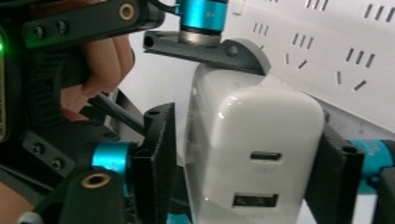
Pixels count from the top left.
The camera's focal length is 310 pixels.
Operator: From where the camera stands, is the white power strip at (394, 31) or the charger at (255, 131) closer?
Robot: Going with the charger.
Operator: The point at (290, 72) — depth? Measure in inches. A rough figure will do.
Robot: Roughly 8 inches from the viewpoint.
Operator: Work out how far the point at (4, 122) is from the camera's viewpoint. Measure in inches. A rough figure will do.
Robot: Somewhere near 4 inches.
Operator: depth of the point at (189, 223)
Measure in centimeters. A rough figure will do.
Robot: Roughly 10 centimeters.
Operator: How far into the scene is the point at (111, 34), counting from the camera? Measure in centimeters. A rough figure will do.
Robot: It's about 9 centimeters away.
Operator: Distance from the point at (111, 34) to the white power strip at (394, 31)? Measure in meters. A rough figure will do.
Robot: About 0.14 meters, straight-line.
